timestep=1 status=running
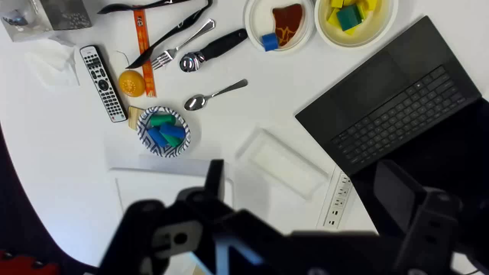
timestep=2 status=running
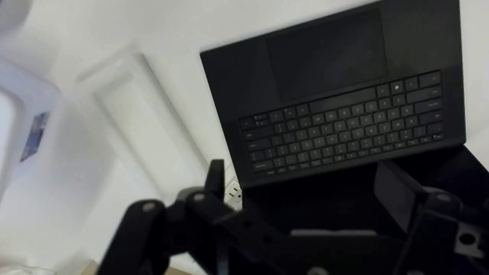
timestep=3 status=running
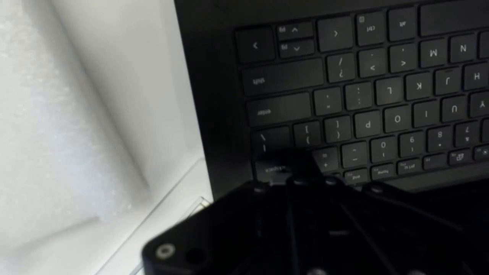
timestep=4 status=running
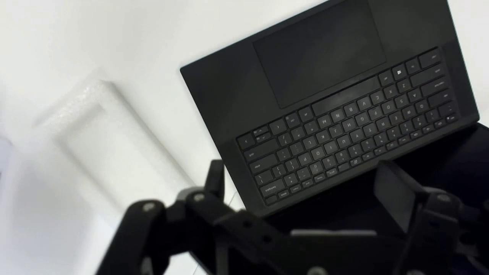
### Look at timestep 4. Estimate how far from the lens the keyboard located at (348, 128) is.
37.4 cm from the camera.

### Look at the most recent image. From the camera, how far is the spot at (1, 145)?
That's 34.3 cm.

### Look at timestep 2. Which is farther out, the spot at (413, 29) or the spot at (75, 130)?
The spot at (75, 130), by depth.

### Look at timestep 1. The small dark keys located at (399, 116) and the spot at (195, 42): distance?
51.2 cm

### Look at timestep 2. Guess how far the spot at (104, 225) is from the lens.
The depth is 50.7 cm.

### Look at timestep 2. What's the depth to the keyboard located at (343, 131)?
It's 41.9 cm away.

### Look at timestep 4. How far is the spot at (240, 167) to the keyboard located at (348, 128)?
Looks like 15.3 cm.

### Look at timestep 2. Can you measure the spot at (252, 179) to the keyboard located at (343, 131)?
Approximately 16.0 cm.

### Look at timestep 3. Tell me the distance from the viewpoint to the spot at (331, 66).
16.3 cm or so.

